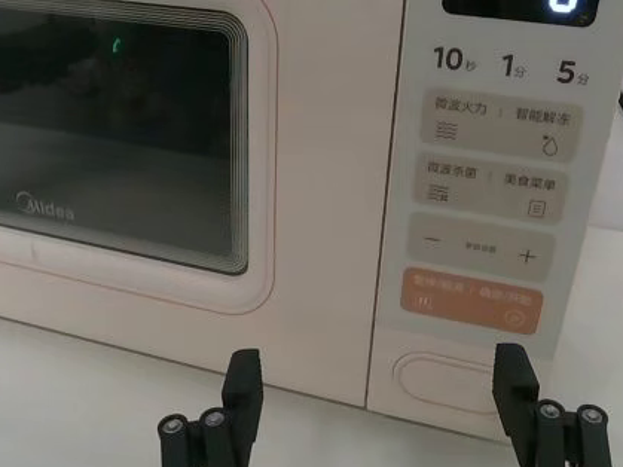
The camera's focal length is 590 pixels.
Q1. Where in the image can you see the orange key?
A1. column 470, row 298

Q2. distance from camera to the button at column 448, row 378 (cm)?
A2. about 26.9 cm

